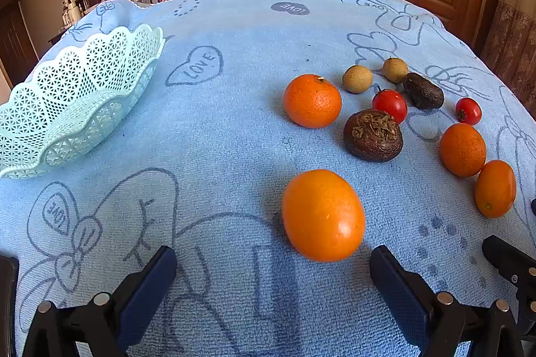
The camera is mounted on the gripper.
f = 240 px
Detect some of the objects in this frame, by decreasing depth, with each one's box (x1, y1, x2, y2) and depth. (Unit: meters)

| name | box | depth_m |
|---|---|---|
| red cherry tomato | [372, 89, 407, 125] | 0.148 |
| orange fruit | [283, 74, 342, 128] | 0.141 |
| orange fruit | [440, 123, 487, 177] | 0.119 |
| orange fruit | [282, 170, 365, 262] | 0.090 |

